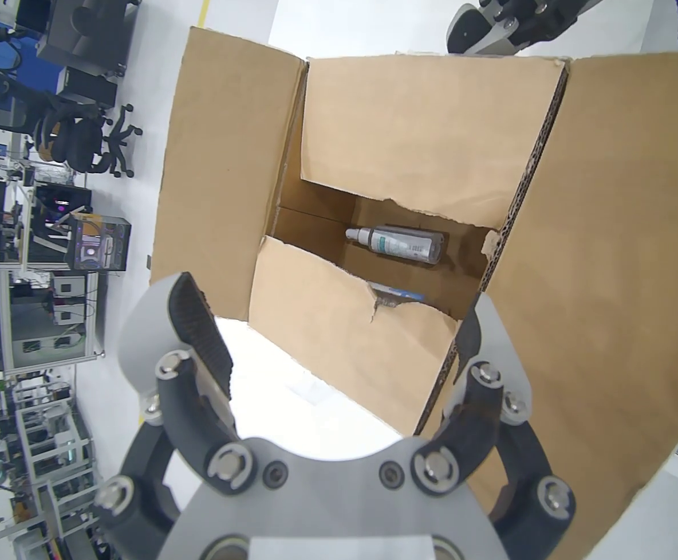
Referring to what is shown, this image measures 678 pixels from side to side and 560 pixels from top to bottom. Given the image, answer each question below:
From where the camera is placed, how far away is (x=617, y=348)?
151 millimetres

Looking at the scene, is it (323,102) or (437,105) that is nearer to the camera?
(437,105)

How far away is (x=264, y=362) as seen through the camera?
0.575 m

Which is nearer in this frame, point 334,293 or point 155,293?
point 155,293

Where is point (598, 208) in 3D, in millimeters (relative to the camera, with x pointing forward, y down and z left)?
(155, -42, -154)

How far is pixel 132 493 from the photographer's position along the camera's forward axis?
0.197 ft

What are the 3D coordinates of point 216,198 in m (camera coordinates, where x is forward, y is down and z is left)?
(0.311, -0.094, 0.140)

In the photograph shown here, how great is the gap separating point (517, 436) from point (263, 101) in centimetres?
35.0

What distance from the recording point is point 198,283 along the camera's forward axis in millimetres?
335

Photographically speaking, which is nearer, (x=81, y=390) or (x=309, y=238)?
(x=309, y=238)

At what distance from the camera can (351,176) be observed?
275 mm

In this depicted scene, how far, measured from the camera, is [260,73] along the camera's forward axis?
11.21 inches

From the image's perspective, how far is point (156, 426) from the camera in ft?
0.249

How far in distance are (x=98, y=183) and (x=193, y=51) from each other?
12.510 ft

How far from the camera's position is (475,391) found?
0.255ft

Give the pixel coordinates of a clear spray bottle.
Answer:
(398, 242)

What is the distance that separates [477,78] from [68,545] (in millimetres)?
6428

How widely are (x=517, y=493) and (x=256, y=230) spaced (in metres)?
0.320
